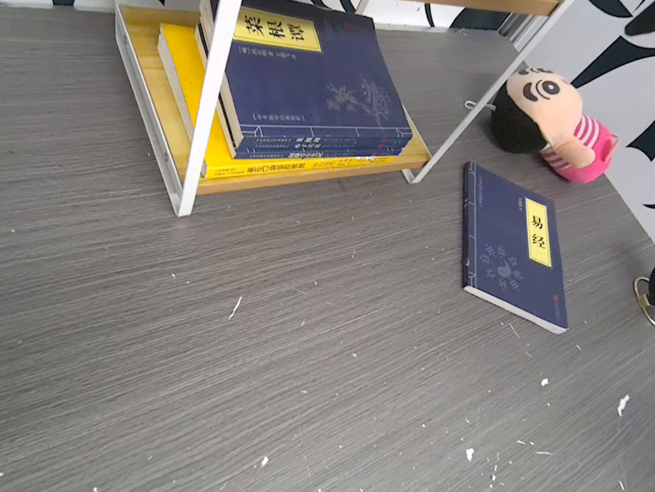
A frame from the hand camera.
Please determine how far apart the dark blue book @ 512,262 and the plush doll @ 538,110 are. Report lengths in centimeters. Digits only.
20.1
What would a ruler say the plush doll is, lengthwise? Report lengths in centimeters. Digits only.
17.5
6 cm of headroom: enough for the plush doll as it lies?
No.
